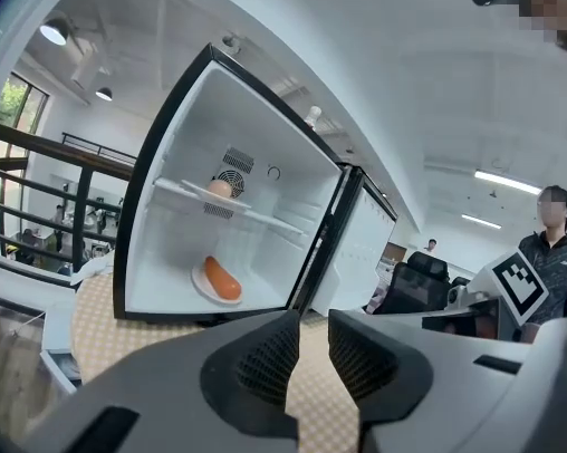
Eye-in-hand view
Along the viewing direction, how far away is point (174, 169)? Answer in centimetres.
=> The depth of point (174, 169) is 38.7 cm.
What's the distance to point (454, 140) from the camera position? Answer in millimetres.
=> In camera coordinates, point (454, 140) has a depth of 1999 mm.
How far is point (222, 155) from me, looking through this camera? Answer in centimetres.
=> Point (222, 155) is at a depth of 44.5 cm.
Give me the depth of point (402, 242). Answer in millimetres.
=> Point (402, 242) appears at a camera distance of 4991 mm.
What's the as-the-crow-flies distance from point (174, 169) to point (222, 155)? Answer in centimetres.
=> In the real scene, point (174, 169) and point (222, 155) are separated by 13.1 cm, point to point.
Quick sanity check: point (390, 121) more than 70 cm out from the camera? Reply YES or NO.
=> YES.
